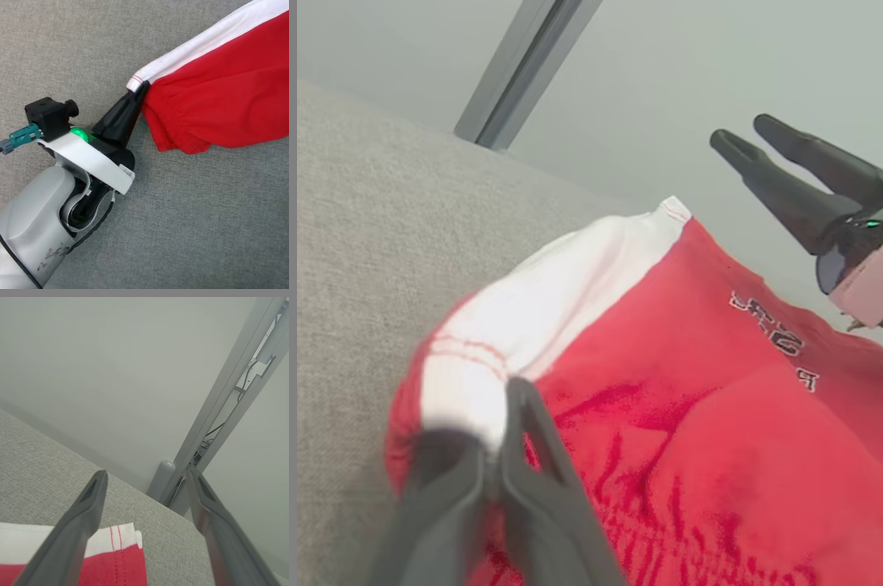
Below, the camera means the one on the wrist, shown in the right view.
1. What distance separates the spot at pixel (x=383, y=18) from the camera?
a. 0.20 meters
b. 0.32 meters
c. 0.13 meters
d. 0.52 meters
d. 0.52 meters
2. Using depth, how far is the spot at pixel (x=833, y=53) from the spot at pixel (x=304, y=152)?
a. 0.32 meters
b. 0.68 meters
b. 0.68 meters
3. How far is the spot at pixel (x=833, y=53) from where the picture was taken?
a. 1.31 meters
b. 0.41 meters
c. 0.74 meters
c. 0.74 meters
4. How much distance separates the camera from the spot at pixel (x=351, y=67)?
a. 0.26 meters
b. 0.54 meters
b. 0.54 meters
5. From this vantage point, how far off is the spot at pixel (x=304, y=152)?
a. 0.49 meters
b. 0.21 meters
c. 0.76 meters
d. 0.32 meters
b. 0.21 meters
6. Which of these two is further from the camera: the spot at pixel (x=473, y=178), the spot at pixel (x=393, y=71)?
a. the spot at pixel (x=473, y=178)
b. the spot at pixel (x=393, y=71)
b. the spot at pixel (x=393, y=71)
